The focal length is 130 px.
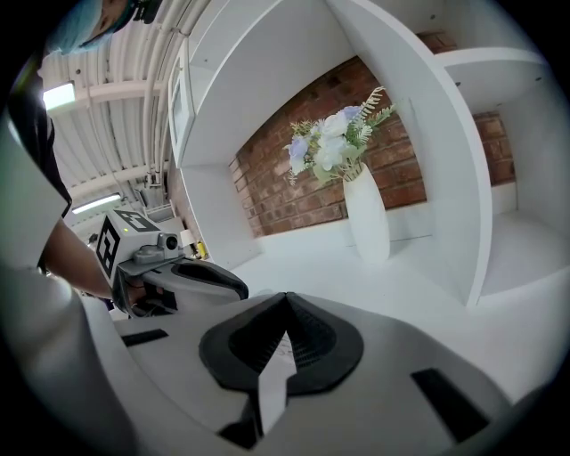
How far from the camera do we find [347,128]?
162mm

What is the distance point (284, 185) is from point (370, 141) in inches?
14.10

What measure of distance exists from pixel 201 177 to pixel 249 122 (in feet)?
1.064

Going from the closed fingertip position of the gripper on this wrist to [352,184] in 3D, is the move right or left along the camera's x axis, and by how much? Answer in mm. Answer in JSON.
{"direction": "right", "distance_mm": 128}

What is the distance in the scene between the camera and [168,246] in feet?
0.462

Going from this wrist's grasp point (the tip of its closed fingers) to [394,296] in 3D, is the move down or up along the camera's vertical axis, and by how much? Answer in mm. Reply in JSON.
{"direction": "down", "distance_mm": 47}

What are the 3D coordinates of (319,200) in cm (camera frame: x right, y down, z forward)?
(11.9, -9.8, 48.3)

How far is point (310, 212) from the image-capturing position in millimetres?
522

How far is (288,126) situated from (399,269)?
563mm

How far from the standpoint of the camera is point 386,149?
0.295 meters

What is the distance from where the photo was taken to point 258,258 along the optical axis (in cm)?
59.5

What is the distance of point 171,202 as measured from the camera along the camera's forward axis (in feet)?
8.023

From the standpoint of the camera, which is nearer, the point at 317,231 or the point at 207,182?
the point at 317,231

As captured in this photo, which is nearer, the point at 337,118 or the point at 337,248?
the point at 337,118

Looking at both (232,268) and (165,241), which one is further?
(232,268)

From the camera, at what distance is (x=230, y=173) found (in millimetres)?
643

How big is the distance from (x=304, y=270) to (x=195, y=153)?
1.929 ft

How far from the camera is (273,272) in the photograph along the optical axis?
39.5 centimetres

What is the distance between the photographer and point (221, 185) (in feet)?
1.968

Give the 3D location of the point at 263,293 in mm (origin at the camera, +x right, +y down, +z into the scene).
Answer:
(-57, 157, 300)

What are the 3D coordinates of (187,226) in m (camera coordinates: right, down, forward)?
(-1.792, -0.015, 2.107)

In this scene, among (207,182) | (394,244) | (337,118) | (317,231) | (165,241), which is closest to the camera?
(165,241)

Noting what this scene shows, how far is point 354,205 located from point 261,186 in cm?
50.6

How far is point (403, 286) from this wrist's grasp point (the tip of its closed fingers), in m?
0.196

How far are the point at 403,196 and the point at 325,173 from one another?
10.85 inches

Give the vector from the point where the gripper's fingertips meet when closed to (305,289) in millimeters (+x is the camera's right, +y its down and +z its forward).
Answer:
(46, 74, 152)

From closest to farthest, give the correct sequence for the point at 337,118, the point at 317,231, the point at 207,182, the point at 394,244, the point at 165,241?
1. the point at 165,241
2. the point at 337,118
3. the point at 394,244
4. the point at 317,231
5. the point at 207,182
